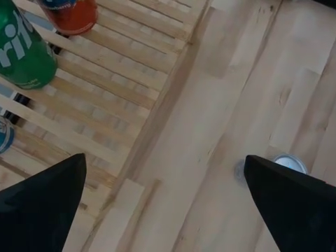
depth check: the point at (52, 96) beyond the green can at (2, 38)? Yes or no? yes
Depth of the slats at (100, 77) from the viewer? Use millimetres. Approximately 293 mm.
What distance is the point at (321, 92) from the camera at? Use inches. I'd estimate 19.7 in.
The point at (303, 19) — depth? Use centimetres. Its depth is about 53.3 cm.
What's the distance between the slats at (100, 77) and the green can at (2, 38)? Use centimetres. My estimate is 12.2 cm.
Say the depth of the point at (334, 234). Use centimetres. 6.7 cm or so.
